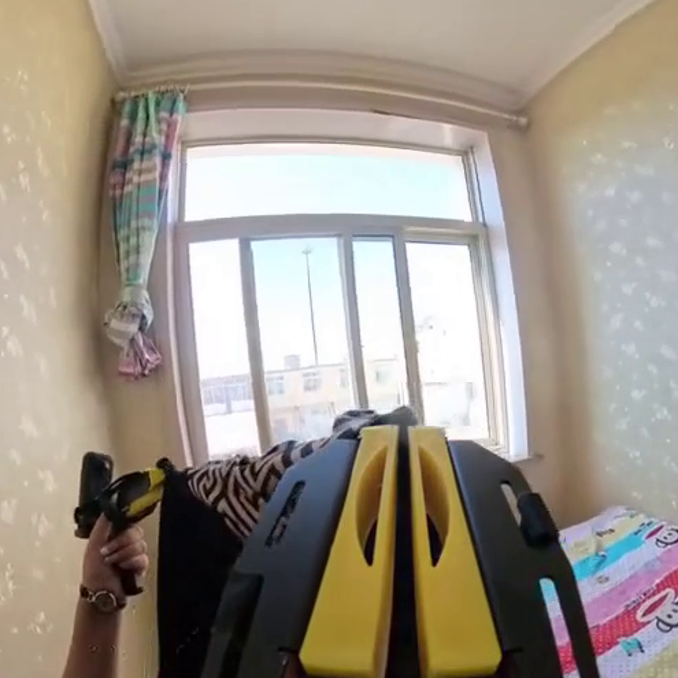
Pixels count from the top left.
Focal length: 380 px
What is the depth value of the surface at (607, 373)? A rough figure will do. Roughly 1.6 m
nearer the camera? the surface at (588, 306) or the surface at (48, 373) The surface at (48, 373)
Estimate the distance between the camera and the surface at (551, 210). A rough figure will do. Roughly 2.0 m
From the camera, how far is the surface at (336, 408)? A rough figure will do. Roughly 1.9 m
how far is the surface at (336, 408) from the surface at (432, 380) in real life
A rough figure will do. Roughly 0.6 m
What's the depth to the surface at (328, 289)? A rough figure will do. Roughly 2.0 m
